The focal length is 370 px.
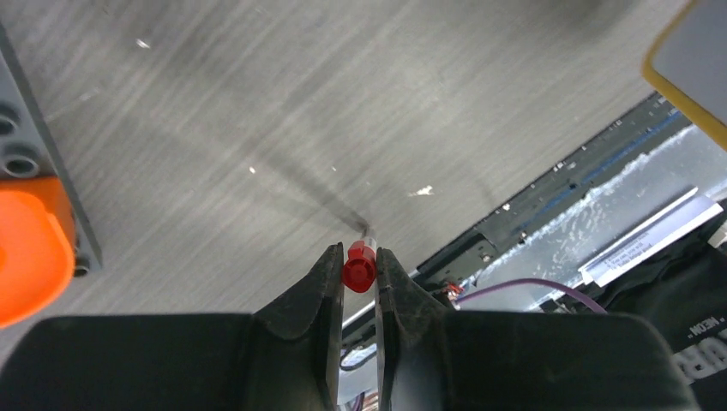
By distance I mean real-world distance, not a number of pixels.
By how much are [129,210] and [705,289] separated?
125.4cm

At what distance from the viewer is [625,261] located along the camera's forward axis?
62.8cm

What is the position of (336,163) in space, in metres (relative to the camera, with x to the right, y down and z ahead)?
(-0.015, -0.025, 0.204)

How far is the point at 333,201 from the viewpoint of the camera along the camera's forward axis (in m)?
0.230

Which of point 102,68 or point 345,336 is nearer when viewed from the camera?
point 102,68

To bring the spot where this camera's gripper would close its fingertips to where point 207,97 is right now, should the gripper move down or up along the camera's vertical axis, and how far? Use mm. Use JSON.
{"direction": "up", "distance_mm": 62}

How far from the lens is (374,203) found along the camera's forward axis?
249 millimetres

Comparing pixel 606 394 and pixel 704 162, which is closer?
pixel 606 394

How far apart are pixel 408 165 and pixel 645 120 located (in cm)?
24.8

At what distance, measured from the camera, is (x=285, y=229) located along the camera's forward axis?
0.755 ft

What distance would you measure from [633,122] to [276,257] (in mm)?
322

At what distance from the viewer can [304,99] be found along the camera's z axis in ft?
0.543

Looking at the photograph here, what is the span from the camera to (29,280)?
0.139m

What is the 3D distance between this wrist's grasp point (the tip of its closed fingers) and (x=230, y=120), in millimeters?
78

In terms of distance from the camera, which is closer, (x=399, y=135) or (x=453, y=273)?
(x=399, y=135)

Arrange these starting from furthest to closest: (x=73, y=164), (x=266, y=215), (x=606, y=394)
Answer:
1. (x=266, y=215)
2. (x=73, y=164)
3. (x=606, y=394)

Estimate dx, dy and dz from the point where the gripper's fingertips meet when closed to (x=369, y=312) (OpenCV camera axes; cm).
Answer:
(0.9, 9.1, 23.9)

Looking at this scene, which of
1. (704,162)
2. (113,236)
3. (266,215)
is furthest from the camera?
(704,162)

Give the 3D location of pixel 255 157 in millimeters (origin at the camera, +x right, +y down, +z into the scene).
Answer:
(-52, -24, 178)

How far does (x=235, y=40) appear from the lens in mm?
134

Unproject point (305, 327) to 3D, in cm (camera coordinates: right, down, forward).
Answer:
(-1.0, 2.1, 6.6)

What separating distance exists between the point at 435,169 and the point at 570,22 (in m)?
0.110

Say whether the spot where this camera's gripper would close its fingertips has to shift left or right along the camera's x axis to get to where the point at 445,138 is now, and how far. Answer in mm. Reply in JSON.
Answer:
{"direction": "right", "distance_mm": 53}

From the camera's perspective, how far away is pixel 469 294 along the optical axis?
1.590ft

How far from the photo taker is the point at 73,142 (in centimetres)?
13.7

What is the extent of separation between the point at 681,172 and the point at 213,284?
1.924 ft

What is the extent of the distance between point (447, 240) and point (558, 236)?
8.28 inches
